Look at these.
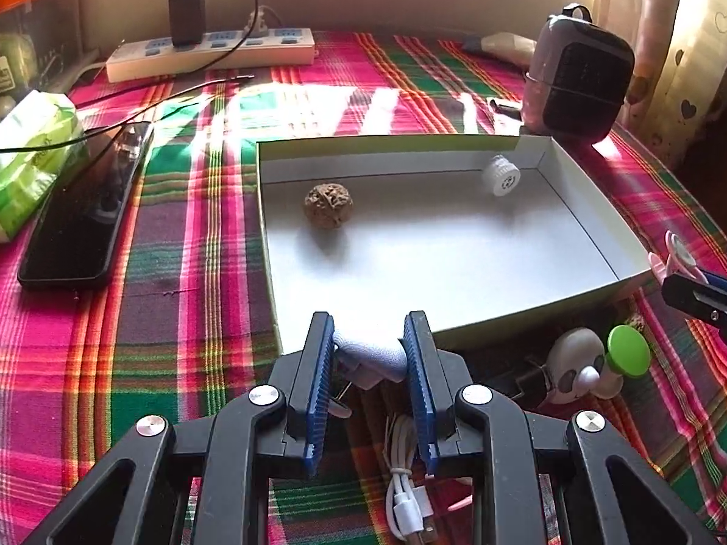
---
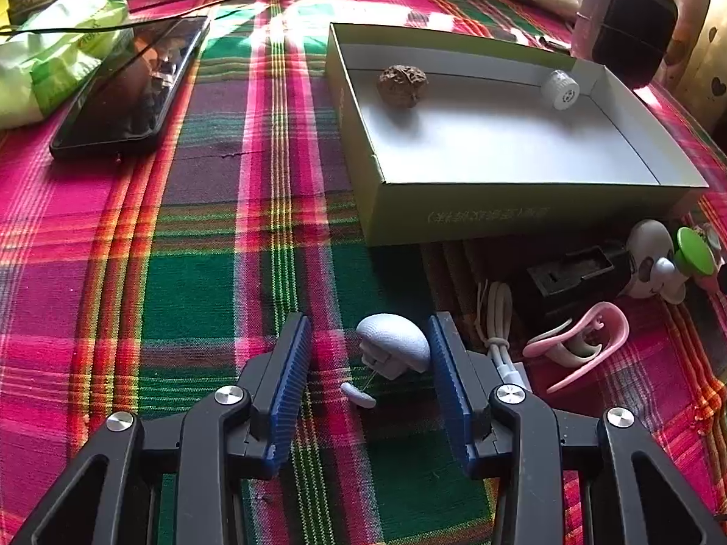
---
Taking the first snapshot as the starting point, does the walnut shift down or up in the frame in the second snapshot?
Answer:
Up
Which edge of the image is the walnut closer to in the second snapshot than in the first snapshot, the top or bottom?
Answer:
Top
